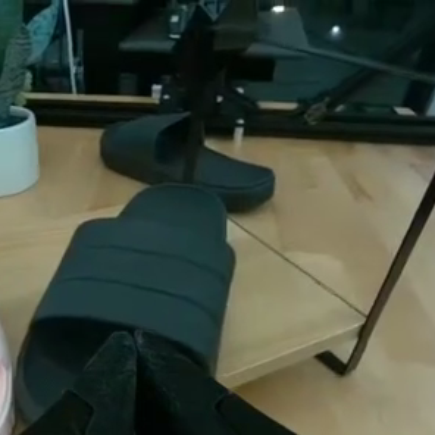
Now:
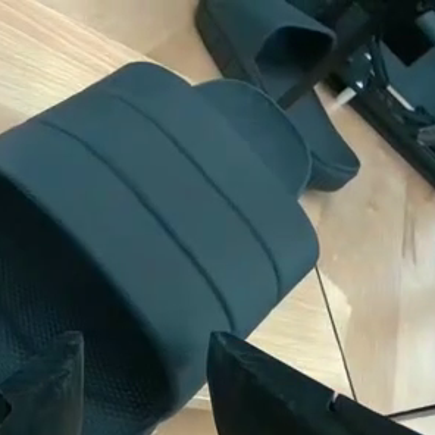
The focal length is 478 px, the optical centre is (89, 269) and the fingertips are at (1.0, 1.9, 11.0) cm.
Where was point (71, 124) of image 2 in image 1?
[73, 273]
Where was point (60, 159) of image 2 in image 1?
[75, 289]
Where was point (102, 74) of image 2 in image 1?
[70, 239]
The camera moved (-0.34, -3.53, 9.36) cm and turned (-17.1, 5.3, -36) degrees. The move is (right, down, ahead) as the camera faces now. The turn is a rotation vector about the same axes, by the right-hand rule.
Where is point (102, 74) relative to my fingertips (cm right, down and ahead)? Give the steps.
Same point in image 1: (70, 239)
Lens distortion: small
With the camera's turn undone = (70, 239) rotated by (17.1, -5.3, 36) degrees = (94, 77)
Disparity in x = 94 - 102 = -8 px, too small to triangulate
Depth by eye ≈ 23.9 cm
Right of the camera = (x - centre x) · depth / focal length = (102 - 89) · 23.9 / 478 = 0.7 cm
Down from the camera = (y - centre y) · depth / focal length = (74 - 269) · 23.9 / 478 = -9.8 cm
From the fingertips = (right, down, depth) - fingertips = (0.7, -9.8, 23.9) - (1.0, 1.9, 11.0) = (-0.3, -11.7, 12.9) cm
Between the fingers? no
